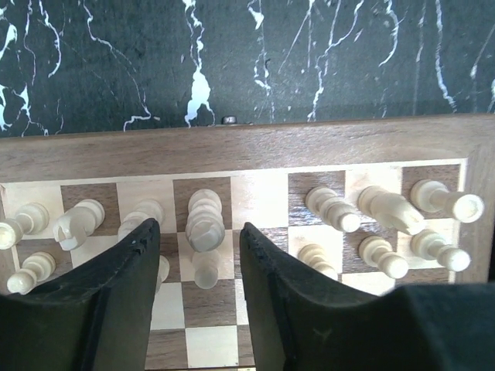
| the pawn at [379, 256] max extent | 1.1 in |
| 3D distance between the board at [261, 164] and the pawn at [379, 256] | 3.1 in |
